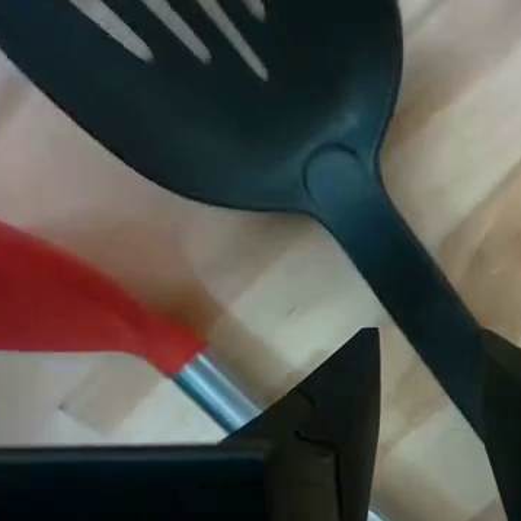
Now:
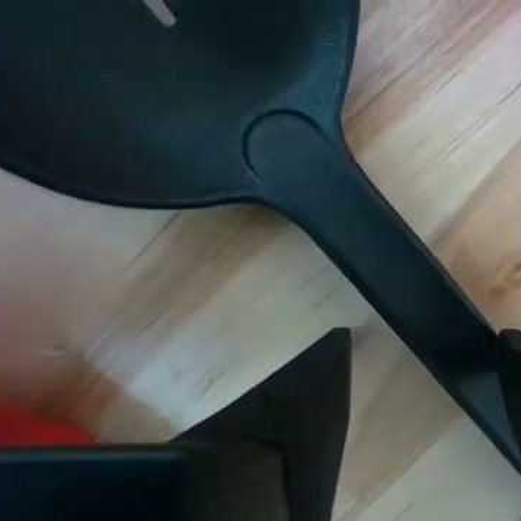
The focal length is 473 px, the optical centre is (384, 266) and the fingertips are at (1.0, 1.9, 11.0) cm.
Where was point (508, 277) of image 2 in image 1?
out of view
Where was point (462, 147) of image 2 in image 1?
[511, 120]
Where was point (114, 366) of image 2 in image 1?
[221, 289]
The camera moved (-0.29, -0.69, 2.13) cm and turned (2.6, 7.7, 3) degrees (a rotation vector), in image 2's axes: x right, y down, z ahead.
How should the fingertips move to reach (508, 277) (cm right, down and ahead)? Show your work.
Same point in image 1: out of view, so can't triangulate
Estimated depth ≈ 11.4 cm
Right of the camera = (x - centre x) · depth / focal length = (508 - 384) · 11.4 / 473 = 3.0 cm
Down from the camera = (y - centre y) · depth / focal length = (277 - 266) · 11.4 / 473 = 0.3 cm
From the fingertips = (right, down, depth) - fingertips = (3.0, 0.3, 11.4) - (1.0, 1.9, 11.0) = (2.0, -1.6, 0.4) cm
Would the fingertips close on that exact spot? maybe
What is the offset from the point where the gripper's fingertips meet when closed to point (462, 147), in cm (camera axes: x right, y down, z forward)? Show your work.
Same point in image 1: (511, 120)
Lens distortion: small
Without the rotation = (511, 120) rotated by (-2.6, -7.7, -3) degrees = (437, 142)
Shift in x = 437 - 462 = -25 px
Pixels from centre = 437 - 384 = 53 px
Depth = (focal length · move right - pixels from centre · move ahead) / shift = (473 · (-0.29) - 53 · 2.13) / (-25) = (-137.17 - 112.89) / (-25) = -250.06 / (-25) = 10.0 cm
Right of the camera = (x - centre x) · depth / focal length = (462 - 384) · 10.0 / 473 = 1.6 cm
Down from the camera = (y - centre y) · depth / focal length = (147 - 266) · 10.0 / 473 = -2.5 cm
From the fingertips = (right, down, depth) - fingertips = (1.6, -2.5, 10.0) - (1.0, 1.9, 11.0) = (0.6, -4.4, -1.0) cm
Would the fingertips close on that exact spot? no
